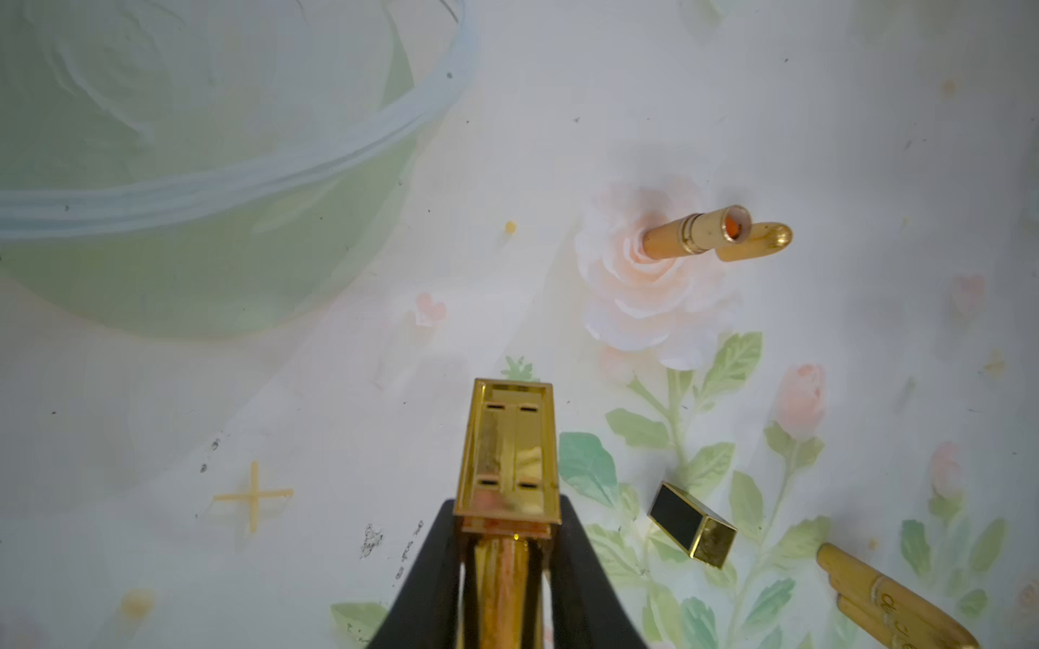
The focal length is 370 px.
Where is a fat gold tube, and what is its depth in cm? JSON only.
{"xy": [719, 228], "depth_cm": 16.3}
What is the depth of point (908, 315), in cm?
27.1
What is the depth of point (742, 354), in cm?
23.8
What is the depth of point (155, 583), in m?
0.168
